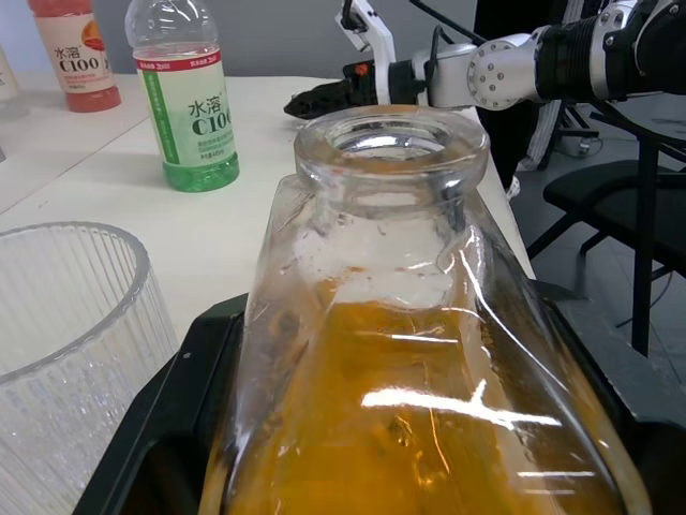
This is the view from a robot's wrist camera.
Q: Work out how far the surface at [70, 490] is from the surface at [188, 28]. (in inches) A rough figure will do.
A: approx. 12 in
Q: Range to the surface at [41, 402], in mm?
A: approx. 98 mm
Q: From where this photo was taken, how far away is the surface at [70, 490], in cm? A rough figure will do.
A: approx. 12 cm
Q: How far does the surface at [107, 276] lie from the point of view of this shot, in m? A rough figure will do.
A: approx. 0.14 m
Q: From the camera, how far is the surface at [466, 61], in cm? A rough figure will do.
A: approx. 38 cm
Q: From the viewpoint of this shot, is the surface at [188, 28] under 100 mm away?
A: nope
